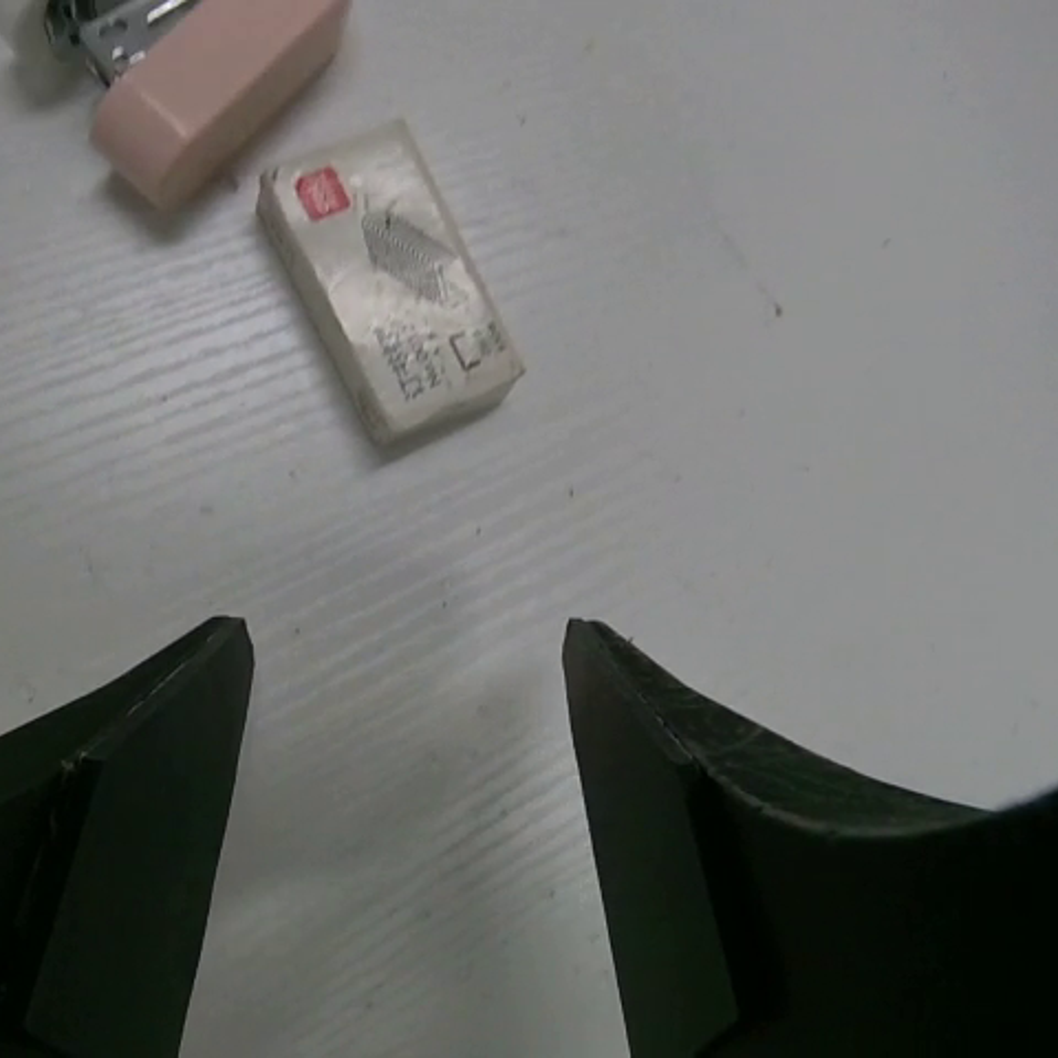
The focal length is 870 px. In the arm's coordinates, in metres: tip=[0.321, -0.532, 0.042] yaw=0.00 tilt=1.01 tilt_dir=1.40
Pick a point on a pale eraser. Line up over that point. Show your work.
Pale eraser: pixel (366, 236)
Spot straight below the gripper: (377, 633)
Offset right in the picture ≈ -0.006 m
Offset up in the picture ≈ 0.073 m
Picture right, in the arm's axes = (cos(yaw), sin(yaw)) = (cos(0.00), sin(0.00)) = (1.000, 0.000)
Picture up, in the arm's axes = (-sin(yaw), cos(yaw)) = (0.000, 1.000)
Move = offset right × picture right + offset up × picture up = -0.006 × (1.000, 0.000) + 0.073 × (0.000, 1.000) = (-0.006, 0.073) m
Target = tip + move = (0.321, -0.532) + (-0.006, 0.073) = (0.315, -0.459) m
Length of the move = √((-0.006)² + 0.073²) = 0.073 m
Lined up to begin with (within 0.02 m)? 0.073 ≥ 0.02, so no
